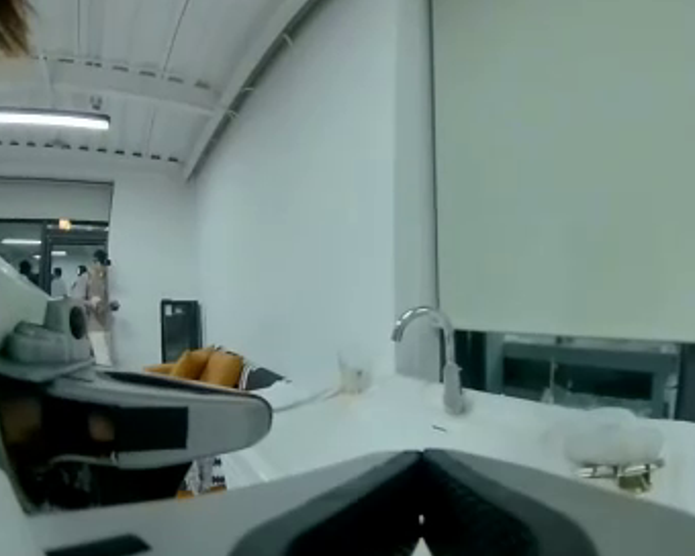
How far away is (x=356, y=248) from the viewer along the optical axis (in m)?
1.072

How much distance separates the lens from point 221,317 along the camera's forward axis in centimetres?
261.1

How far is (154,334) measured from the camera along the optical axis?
379.5cm

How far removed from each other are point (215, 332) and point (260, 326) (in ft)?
4.041

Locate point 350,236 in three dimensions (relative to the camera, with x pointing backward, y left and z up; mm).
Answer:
(-1104, -9, 148)

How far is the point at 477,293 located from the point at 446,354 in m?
0.291

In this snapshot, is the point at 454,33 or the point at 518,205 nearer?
the point at 518,205

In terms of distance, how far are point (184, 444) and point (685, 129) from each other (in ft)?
3.096

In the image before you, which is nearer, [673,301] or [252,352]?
[673,301]

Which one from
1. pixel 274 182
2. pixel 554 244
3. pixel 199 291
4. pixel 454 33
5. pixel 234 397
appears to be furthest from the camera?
pixel 199 291

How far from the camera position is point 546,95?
0.676 metres

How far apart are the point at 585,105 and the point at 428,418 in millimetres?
905

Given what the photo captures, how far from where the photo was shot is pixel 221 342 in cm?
263.8

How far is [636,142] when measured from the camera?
19.31 inches

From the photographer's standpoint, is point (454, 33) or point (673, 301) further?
point (454, 33)

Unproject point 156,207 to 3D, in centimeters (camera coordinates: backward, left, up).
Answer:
(-393.1, 253.2, 91.5)

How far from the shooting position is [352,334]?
1082 mm

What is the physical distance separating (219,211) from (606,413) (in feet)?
9.742

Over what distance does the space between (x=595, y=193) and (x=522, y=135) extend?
11.02 inches

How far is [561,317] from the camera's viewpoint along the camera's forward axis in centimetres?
64.9

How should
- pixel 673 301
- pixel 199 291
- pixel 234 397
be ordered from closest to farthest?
pixel 234 397 → pixel 673 301 → pixel 199 291

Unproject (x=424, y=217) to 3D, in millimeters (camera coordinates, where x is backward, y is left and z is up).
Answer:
(-1000, -250, 204)

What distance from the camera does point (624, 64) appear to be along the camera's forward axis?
492mm
